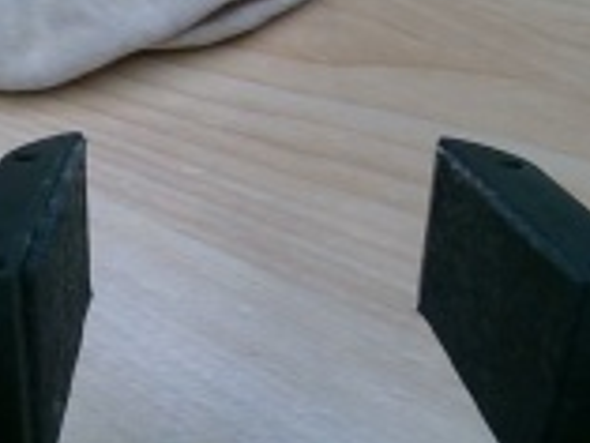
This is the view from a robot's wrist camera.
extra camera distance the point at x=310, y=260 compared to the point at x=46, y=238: 8.4 cm
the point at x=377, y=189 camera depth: 17.7 cm
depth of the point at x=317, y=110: 18.9 cm
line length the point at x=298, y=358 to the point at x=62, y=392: 6.8 cm
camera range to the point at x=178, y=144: 17.6 cm
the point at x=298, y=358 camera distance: 14.9 cm
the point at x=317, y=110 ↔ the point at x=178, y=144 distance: 3.4 cm
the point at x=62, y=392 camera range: 8.6 cm
